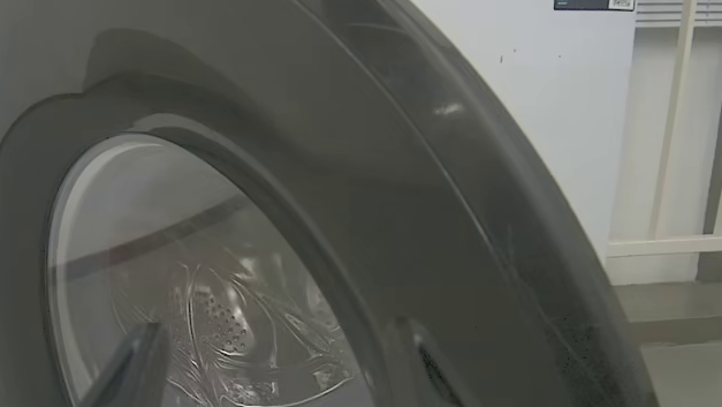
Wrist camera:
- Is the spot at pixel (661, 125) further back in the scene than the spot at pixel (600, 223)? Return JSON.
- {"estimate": true}
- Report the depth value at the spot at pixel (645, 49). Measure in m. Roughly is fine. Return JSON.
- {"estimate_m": 1.6}
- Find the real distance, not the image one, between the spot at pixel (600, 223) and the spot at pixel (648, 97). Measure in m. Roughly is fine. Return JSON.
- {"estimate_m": 1.3}
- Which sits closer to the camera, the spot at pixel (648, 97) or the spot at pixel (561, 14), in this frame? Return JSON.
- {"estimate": "spot at pixel (561, 14)"}
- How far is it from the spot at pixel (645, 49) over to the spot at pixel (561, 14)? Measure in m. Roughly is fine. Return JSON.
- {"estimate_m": 1.3}
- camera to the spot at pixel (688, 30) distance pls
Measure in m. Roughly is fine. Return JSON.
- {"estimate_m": 1.5}
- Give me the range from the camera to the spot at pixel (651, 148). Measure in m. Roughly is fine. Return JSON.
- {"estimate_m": 1.7}
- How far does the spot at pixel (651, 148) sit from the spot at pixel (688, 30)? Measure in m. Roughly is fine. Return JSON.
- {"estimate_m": 0.3}
